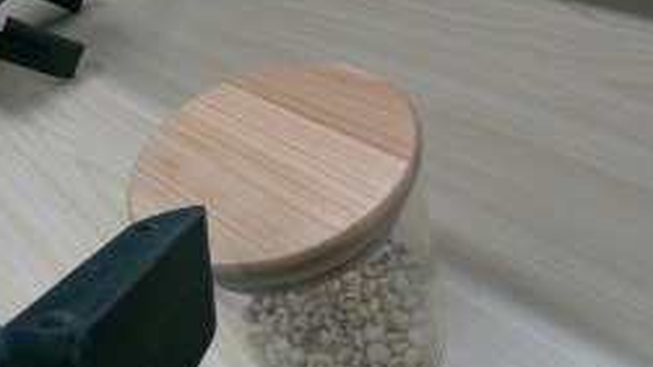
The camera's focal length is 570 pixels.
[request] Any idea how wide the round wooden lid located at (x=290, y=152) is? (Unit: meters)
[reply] ~0.064 m
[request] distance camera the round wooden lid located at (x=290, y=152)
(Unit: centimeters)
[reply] ~12.5 cm
